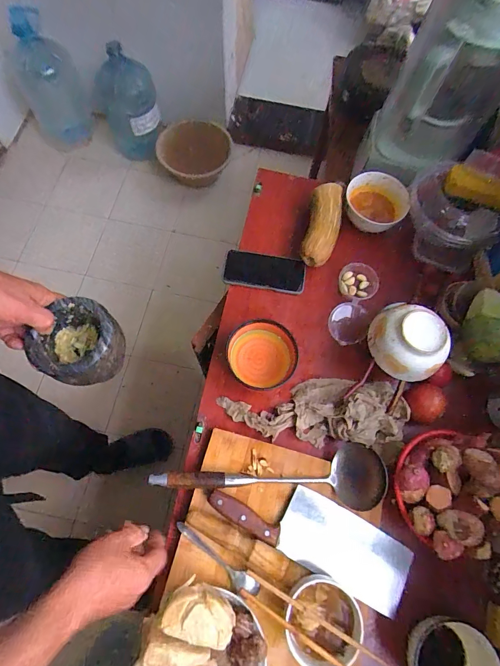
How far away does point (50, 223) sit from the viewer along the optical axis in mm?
1833

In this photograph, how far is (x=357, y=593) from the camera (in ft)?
1.745

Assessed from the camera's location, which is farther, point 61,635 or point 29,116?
point 29,116

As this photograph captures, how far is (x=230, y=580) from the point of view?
51.8cm

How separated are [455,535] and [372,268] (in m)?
0.479

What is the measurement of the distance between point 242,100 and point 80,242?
3.771ft

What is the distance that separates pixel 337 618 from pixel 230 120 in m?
1.974

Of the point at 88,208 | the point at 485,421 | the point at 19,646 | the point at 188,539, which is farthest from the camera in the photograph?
the point at 88,208

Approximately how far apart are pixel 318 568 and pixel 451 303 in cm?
54.1

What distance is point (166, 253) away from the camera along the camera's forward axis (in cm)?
169.3

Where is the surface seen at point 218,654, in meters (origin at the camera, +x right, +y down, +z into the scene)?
(-0.041, 0.425, 0.458)

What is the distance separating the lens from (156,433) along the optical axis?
4.313 feet

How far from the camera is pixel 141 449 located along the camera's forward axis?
127.5 cm

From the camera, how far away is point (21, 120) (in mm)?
1523

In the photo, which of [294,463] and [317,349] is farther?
[317,349]

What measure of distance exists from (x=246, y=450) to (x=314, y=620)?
24.5cm

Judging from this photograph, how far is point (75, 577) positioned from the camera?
33.9 centimetres

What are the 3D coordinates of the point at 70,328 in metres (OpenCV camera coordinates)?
(-0.246, -0.006, 0.474)

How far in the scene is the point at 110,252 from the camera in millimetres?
1830

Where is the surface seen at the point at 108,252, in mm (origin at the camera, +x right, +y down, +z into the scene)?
(-748, -428, 1833)

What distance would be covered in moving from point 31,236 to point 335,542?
2.069 meters

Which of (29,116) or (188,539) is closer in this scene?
(188,539)

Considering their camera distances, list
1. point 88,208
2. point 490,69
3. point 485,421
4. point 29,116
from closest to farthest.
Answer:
1. point 485,421
2. point 490,69
3. point 29,116
4. point 88,208
